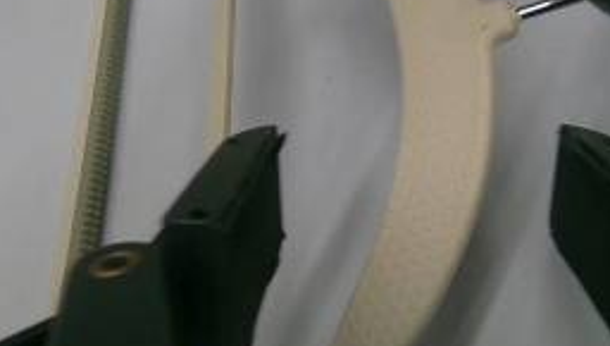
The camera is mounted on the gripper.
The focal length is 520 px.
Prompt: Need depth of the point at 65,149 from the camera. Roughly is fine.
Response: 16 centimetres.

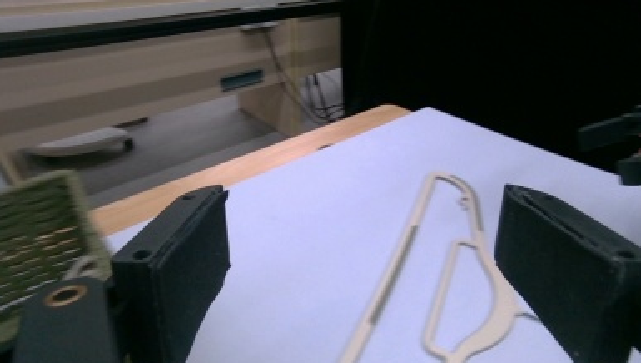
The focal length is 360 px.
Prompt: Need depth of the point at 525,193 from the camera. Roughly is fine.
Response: 9 centimetres.

